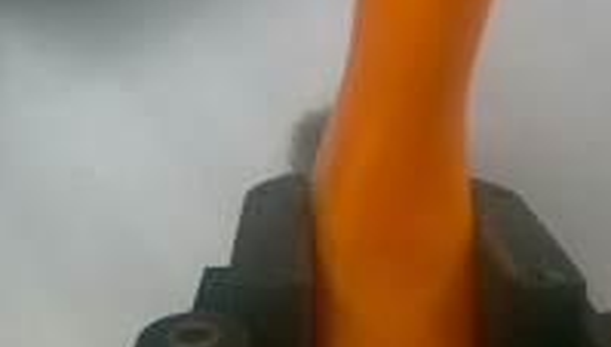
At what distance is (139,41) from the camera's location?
179mm

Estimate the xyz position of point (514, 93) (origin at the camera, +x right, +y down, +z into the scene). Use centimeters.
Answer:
(4.2, -1.6, 13.5)

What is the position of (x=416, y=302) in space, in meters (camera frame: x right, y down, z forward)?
(0.013, 0.016, 0.079)

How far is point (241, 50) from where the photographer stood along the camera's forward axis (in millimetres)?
165

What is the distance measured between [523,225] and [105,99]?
128mm

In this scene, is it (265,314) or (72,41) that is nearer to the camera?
(265,314)

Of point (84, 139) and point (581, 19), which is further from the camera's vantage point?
point (84, 139)

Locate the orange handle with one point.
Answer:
(400, 102)

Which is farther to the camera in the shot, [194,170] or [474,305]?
[194,170]

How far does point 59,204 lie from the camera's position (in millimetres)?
184

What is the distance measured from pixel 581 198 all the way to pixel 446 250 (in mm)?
59

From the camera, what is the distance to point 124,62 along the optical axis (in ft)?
0.591

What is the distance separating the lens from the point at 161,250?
0.550 feet

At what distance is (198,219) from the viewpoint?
0.538ft

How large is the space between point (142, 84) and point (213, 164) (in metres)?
0.031

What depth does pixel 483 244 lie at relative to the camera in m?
0.082

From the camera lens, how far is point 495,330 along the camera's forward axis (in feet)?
0.246

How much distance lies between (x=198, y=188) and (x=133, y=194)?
20mm
